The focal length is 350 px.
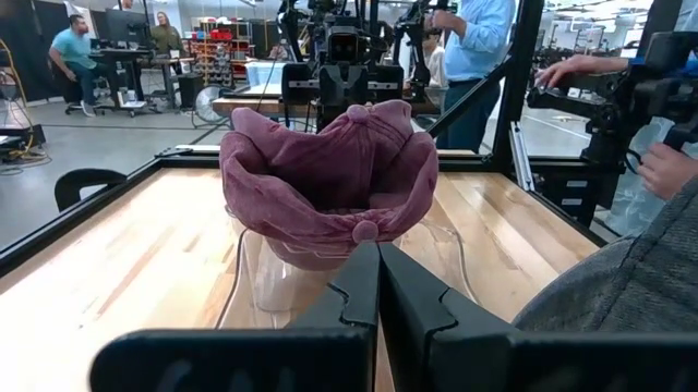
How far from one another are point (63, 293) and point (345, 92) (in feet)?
1.35

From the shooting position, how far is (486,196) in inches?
24.81

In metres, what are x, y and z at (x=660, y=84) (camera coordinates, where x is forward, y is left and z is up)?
(0.713, -0.630, 0.236)

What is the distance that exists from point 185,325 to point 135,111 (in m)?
5.88

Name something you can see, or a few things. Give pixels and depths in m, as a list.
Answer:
- dark grey hat (626, 299): 0.093 m
- maroon hat (326, 179): 0.261 m

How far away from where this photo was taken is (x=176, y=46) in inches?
177.21

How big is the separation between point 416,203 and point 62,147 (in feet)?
15.20

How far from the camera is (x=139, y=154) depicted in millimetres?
3498

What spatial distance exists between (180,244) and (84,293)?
0.382 feet

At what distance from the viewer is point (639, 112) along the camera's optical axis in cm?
78.6

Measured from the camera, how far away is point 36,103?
14.331 feet

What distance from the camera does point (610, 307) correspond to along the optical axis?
97mm

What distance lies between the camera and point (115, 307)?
1.140 feet

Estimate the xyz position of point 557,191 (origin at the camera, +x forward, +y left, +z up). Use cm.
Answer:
(83.1, -48.9, 2.1)

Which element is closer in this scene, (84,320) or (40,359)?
(40,359)

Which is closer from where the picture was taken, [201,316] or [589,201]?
[201,316]

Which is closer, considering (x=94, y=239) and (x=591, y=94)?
(x=94, y=239)

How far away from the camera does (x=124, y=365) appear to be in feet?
0.11
